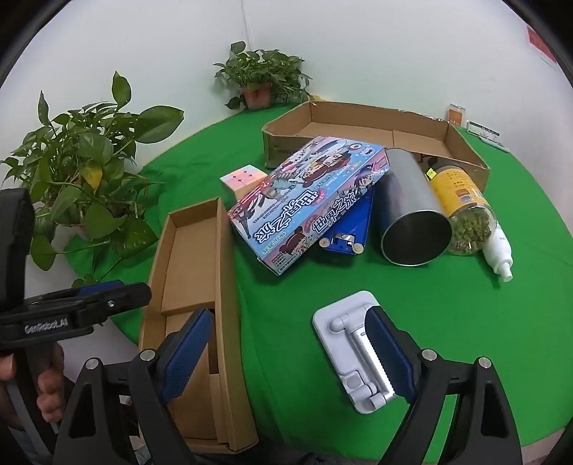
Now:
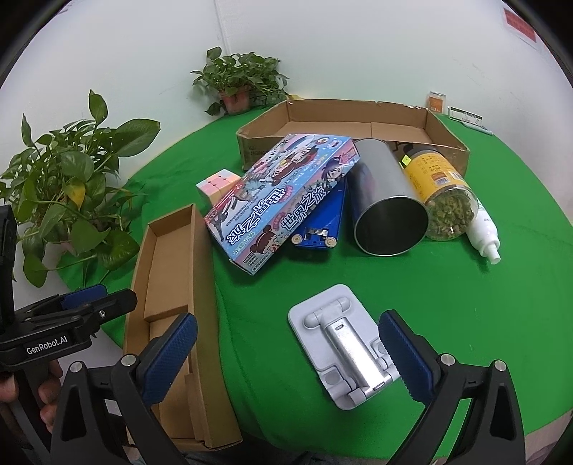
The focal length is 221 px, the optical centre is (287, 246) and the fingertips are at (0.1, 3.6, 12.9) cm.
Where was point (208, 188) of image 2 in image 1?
[233, 183]
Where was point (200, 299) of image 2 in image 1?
[225, 297]
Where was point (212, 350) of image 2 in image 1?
[234, 349]
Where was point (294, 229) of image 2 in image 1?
[323, 233]
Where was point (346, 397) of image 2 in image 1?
[367, 401]
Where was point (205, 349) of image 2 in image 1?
[228, 348]
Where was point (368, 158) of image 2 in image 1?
[396, 168]
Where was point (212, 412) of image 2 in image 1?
[235, 413]
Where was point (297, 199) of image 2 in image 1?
[329, 203]
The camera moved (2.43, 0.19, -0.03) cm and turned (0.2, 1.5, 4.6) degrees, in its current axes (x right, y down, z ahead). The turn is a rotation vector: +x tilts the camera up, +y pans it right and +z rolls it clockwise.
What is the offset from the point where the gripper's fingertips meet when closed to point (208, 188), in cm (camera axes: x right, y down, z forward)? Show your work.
Same point in image 1: (233, 183)
Lens distortion: too large to triangulate
Estimated depth ≈ 30.9 cm
Right of the camera ≈ -11.9 cm
Down from the camera ≈ -8.8 cm
Offset = (right, down, depth) − fingertips = (-11.9, -8.8, 30.9) − (0.1, 3.6, 12.9) = (-12.0, -12.4, 18.0) cm
Between the fingers? no
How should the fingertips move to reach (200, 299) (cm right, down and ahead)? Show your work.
Same point in image 1: (225, 297)
Lens distortion: too large to triangulate
Estimated depth ≈ 19.0 cm
Right of the camera ≈ -8.2 cm
Down from the camera ≈ 5.0 cm
Offset = (right, down, depth) − fingertips = (-8.2, 5.0, 19.0) − (0.1, 3.6, 12.9) = (-8.3, 1.4, 6.1) cm
Between the fingers? no
